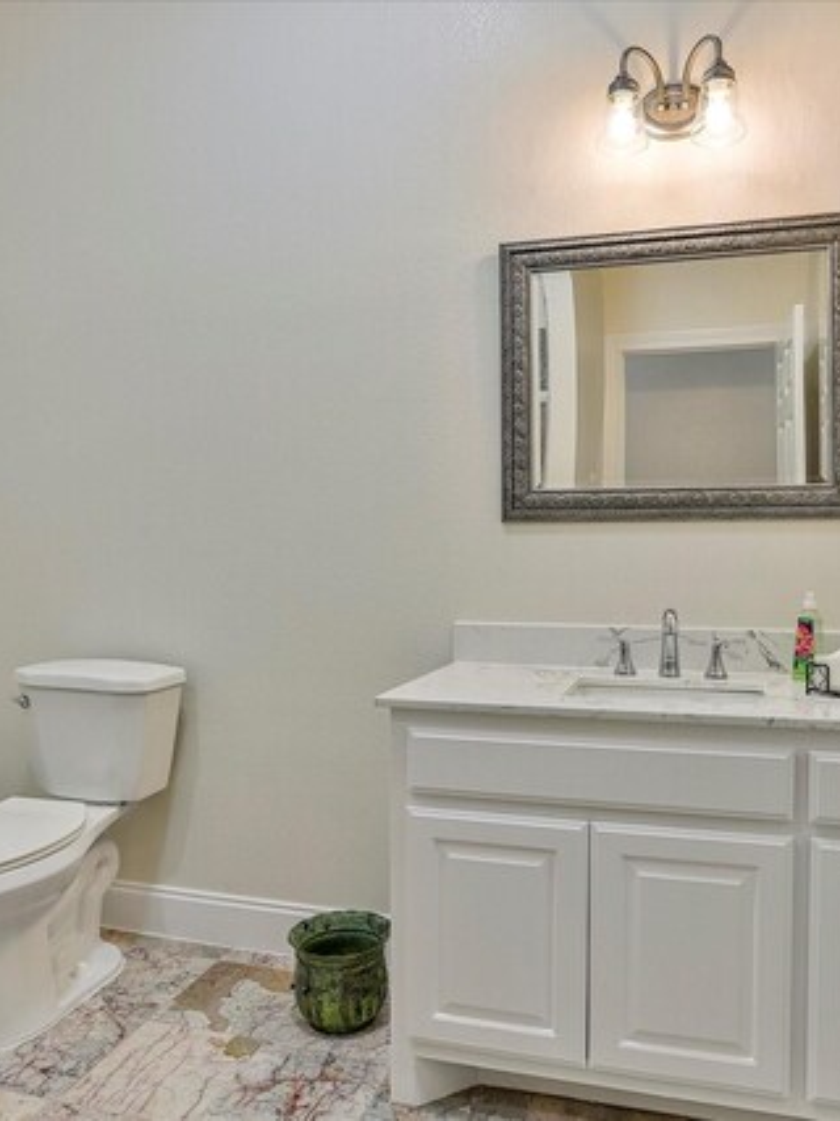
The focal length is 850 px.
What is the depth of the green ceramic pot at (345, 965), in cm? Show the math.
Edges: (339, 909), (339, 1035)
Real size ≈ 28.2 cm
Apparent size = 1035 - 909 = 126 px
Distance from the camera = focal length · real size / apparent size = 850 · 28.2 / 126 = 190.2 cm
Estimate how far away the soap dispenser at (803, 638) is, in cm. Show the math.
Edges: (811, 592), (800, 683)
Real size ≈ 19.2 cm
Apparent size = √((811 - 800)² + (683 - 592)²) = 92 px
Distance from the camera = focal length · real size / apparent size = 850 · 19.2 / 92 = 177.4 cm
